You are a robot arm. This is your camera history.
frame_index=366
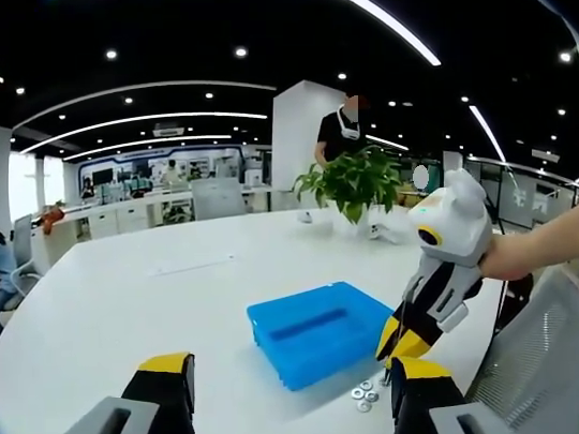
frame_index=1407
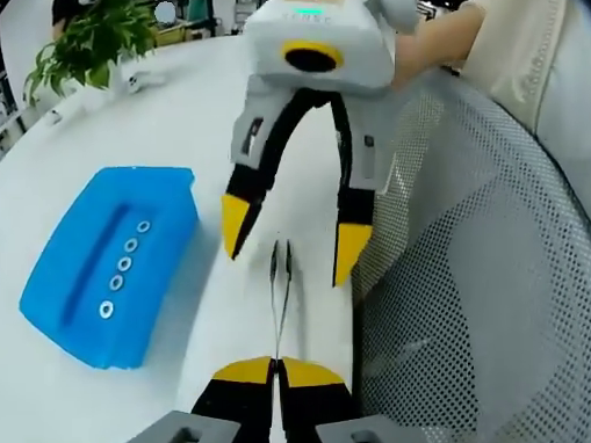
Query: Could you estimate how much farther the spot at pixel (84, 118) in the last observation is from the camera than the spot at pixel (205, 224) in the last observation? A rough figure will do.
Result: Around 20 centimetres, I think.
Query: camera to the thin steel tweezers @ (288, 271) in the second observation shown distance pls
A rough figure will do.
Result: About 19 centimetres.
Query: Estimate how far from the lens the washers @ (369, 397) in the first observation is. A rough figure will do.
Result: Somewhere near 17 centimetres.
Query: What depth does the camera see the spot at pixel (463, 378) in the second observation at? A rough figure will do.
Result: The spot at pixel (463, 378) in the second observation sits about 10 centimetres away.
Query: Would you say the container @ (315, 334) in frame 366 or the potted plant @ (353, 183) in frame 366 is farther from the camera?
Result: The potted plant is further.
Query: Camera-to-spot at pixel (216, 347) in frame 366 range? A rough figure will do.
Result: It's roughly 26 centimetres from the lens.
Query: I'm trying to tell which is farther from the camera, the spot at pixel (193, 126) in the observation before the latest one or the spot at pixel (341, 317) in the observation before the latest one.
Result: Farther: the spot at pixel (193, 126) in the observation before the latest one
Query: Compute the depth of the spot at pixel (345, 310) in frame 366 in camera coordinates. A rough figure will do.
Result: About 33 centimetres from the camera.
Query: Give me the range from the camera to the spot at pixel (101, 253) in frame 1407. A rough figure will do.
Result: Looks like 18 centimetres.
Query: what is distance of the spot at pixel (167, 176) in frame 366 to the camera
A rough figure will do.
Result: Somewhere near 456 centimetres.
